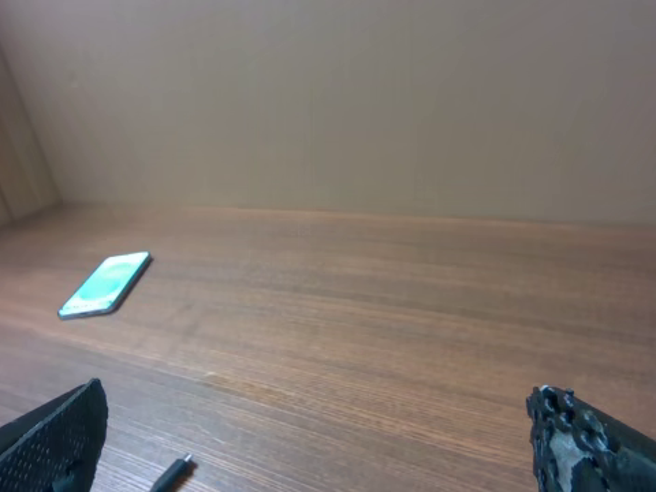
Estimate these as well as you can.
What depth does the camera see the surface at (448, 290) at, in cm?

46.3 centimetres

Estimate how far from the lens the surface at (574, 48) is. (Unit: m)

0.482 metres

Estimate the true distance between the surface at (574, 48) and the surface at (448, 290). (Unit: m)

0.298 metres

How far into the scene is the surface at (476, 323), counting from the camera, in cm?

40.8 centimetres

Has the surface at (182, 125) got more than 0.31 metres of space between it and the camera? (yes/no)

yes

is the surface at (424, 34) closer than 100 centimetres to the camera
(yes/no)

yes

